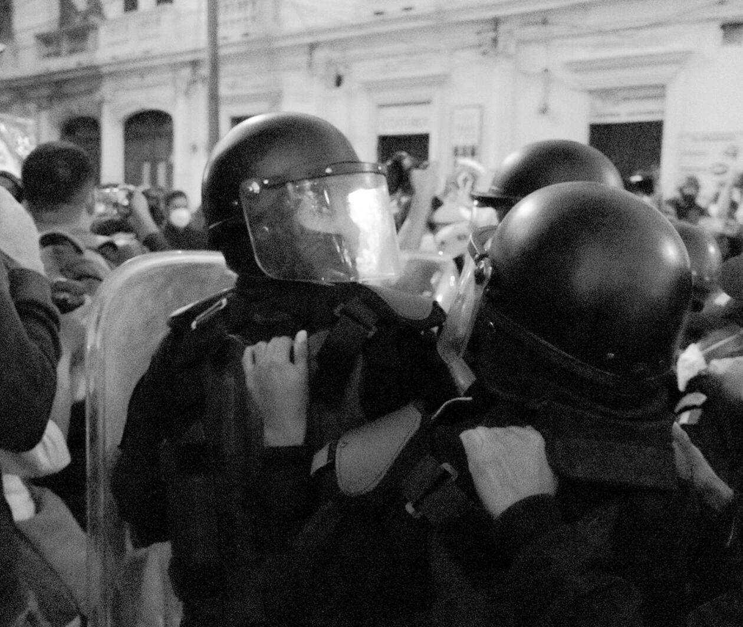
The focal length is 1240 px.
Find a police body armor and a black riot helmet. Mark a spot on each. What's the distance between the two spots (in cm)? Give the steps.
Police body armor: at (229, 425), depth ~ 160.3 cm
Black riot helmet: at (587, 284), depth ~ 147.5 cm
Gap in the image plane ~ 47.6 cm
Depth gap = 160.3 - 147.5 = 12.8 cm
Total distance = sqrt(gap in the image plane**2 + depth gap**2) = sqrt(47.6**2 + 12.8**2) = 49.3 cm
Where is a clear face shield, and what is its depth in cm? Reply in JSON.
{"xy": [323, 225], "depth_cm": 178.4}
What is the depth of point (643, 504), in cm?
140.6
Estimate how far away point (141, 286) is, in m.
1.936
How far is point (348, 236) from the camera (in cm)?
180.7
